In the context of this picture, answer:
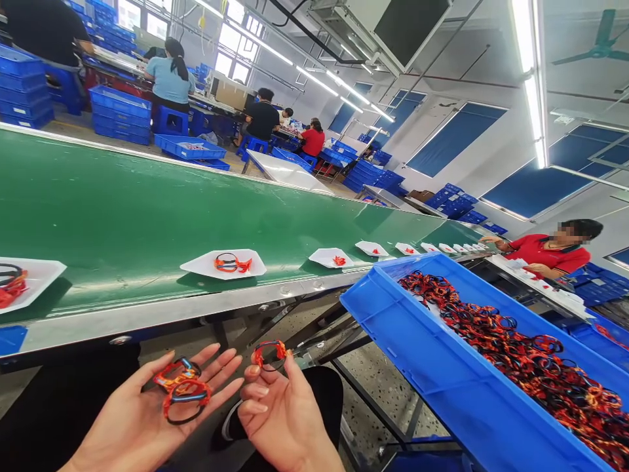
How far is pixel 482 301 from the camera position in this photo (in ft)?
1.803

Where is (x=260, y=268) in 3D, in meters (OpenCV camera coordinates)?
(-0.102, 0.081, 0.386)

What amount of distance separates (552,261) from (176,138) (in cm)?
398.1

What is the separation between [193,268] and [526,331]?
791mm

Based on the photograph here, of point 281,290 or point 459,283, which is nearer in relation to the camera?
point 281,290

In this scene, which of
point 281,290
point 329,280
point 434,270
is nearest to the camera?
point 281,290

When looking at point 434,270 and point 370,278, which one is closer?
point 370,278

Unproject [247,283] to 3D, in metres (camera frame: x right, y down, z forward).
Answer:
(-0.132, 0.122, 0.397)

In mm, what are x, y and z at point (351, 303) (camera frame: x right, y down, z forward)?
(73, 179, 409)

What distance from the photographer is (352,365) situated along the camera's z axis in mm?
1062

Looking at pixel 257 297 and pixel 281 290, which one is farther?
pixel 281 290

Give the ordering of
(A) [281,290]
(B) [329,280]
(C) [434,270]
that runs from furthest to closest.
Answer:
1. (C) [434,270]
2. (B) [329,280]
3. (A) [281,290]

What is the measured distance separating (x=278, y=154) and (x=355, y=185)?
97.80 inches

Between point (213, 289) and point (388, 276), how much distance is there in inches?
11.78

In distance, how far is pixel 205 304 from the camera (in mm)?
293

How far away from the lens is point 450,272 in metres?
0.612

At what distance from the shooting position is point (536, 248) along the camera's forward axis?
173.6 centimetres

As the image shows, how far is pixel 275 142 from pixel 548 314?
16.249 ft

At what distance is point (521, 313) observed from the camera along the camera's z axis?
0.509 meters

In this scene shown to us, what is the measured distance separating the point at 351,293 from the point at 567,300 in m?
1.872

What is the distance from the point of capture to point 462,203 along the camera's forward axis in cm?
664.3

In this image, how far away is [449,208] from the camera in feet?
20.892

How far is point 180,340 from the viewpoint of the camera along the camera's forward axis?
32.16 inches
